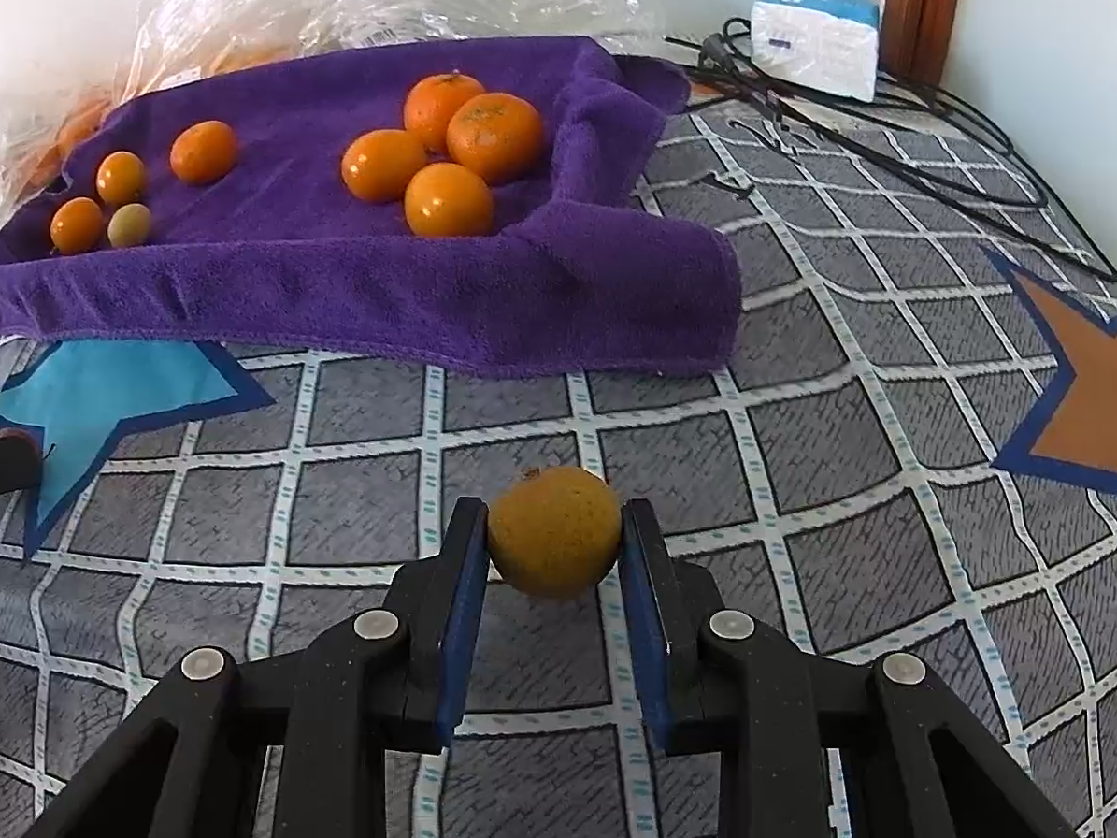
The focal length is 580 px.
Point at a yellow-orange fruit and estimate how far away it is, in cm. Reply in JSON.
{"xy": [554, 541], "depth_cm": 10.3}
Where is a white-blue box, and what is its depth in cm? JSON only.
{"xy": [817, 32], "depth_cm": 30.2}
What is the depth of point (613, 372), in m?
0.172
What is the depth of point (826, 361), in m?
0.161
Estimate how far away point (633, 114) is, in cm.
21.3
